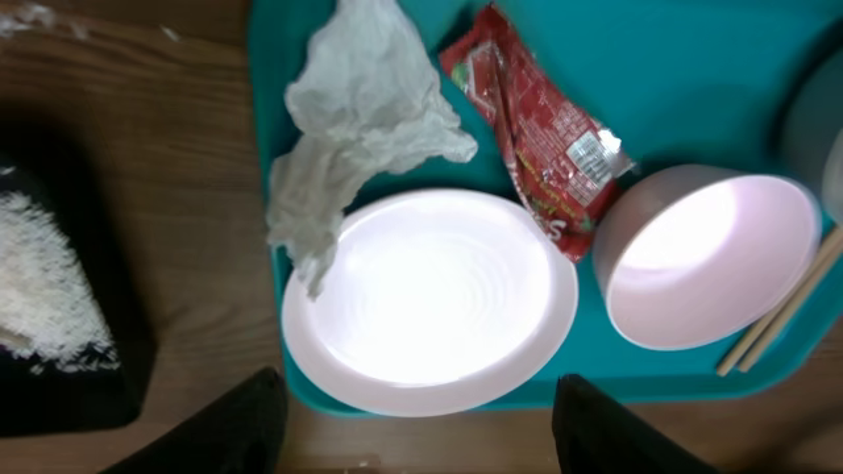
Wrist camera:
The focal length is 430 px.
I'd like to know the width of the large white plate located at <428, 303>. Use cm. Format: JSON
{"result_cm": 18.5}
